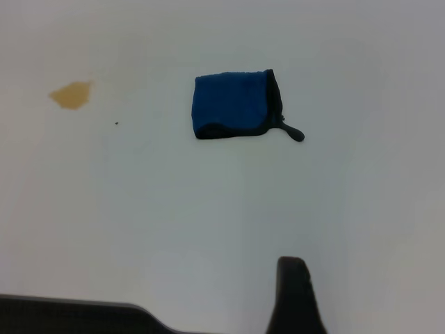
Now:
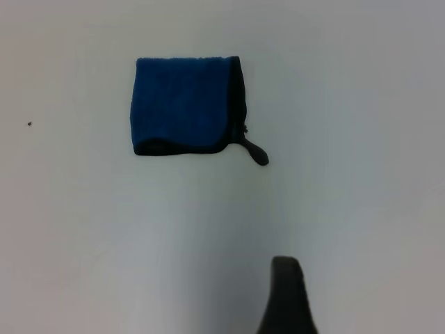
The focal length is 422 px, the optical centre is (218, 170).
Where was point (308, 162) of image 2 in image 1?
[338, 138]
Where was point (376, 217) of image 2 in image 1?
[404, 175]
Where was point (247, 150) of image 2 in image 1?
[285, 131]
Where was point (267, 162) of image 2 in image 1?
[303, 138]
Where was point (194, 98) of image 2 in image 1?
[240, 97]
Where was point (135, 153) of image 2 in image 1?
[196, 137]
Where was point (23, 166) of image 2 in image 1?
[111, 151]
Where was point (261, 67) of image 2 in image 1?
[291, 78]
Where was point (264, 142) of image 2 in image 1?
[299, 126]
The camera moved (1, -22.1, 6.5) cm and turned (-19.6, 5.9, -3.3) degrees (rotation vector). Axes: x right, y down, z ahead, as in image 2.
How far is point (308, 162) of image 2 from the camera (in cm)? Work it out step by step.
Match in image 1: (338, 138)
Lens distortion: small
Corrected for the turn = (338, 138) rotated by (19.6, -5.9, 3.3) degrees = (306, -8)
Disparity in y = -8 − 162 = -170 px
Pixels from centre = -8 − 170 = -178 px
Depth = (focal length × move down − pixels from centre × move ahead) / disparity = (422 × (-22.1) − (-178) × 6.5) / (-170) = (-9326.2 − (-1157)) / (-170) = -8169.2 / (-170) = 48.1 cm
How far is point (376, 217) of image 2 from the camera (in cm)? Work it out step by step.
Match in image 1: (404, 175)
Lens distortion: small
Corrected for the turn = (404, 175) rotated by (19.6, -5.9, 3.3) degrees = (365, 38)
Disparity in y = 38 − 217 = -179 px
Pixels from centre = 38 − 170 = -132 px
Depth = (focal length × move down − pixels from centre × move ahead) / disparity = (422 × (-22.1) − (-132) × 6.5) / (-179) = (-9326.2 − (-858)) / (-179) = -8468.2 / (-179) = 47.3 cm
